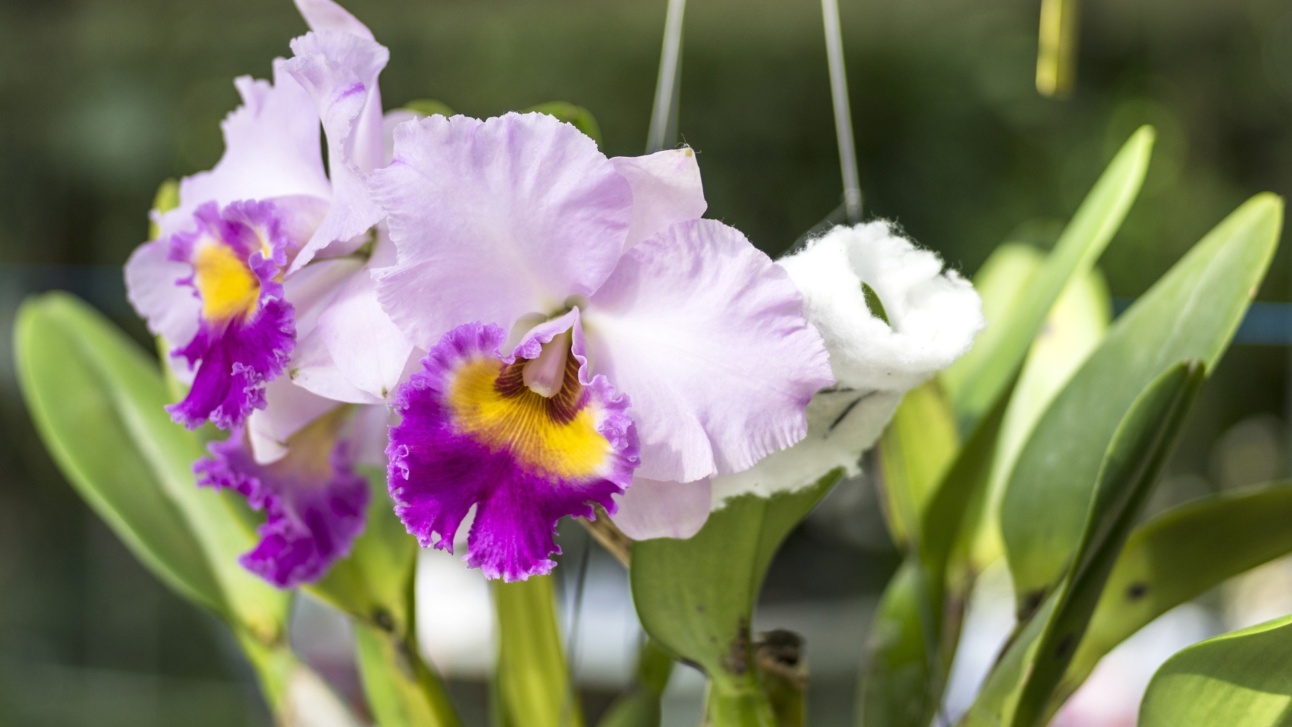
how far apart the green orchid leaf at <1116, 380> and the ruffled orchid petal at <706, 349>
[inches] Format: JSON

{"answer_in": 6.9}

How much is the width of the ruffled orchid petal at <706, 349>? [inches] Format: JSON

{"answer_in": 2.5}

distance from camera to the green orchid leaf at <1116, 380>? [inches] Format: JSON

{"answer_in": 16.6}

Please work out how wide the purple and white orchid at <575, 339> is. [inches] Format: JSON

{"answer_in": 4.9}

